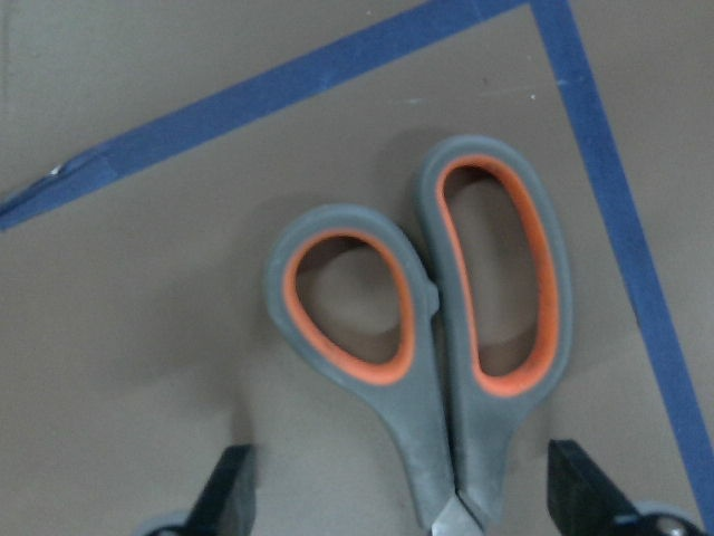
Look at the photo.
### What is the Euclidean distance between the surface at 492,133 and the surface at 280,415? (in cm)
9.7

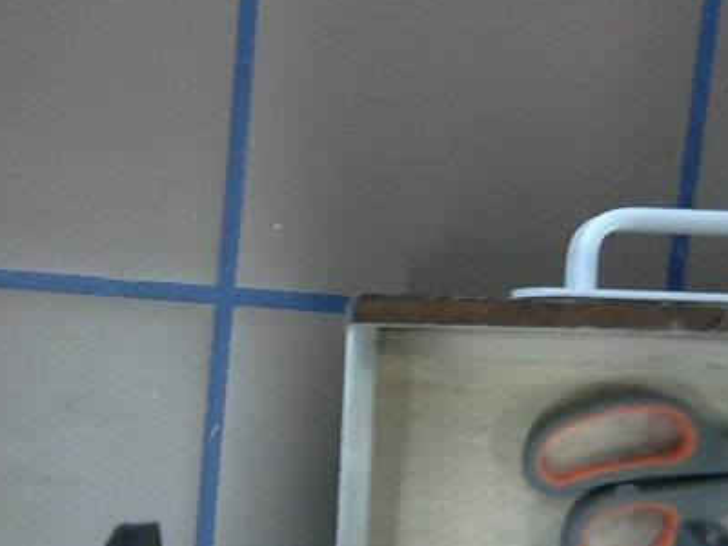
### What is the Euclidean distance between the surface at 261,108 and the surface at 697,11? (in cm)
23.3

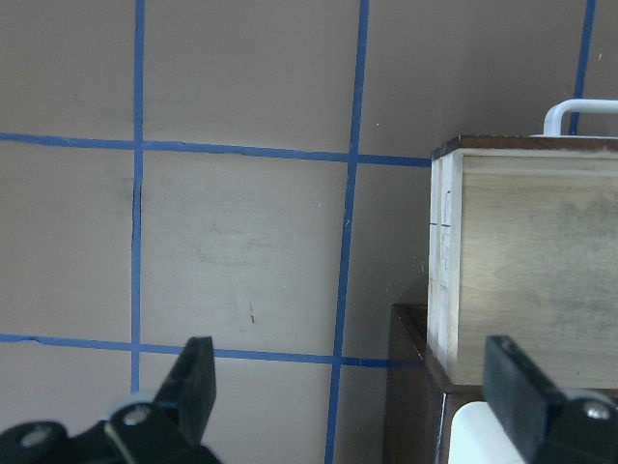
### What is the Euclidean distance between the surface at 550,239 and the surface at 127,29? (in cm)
47.4

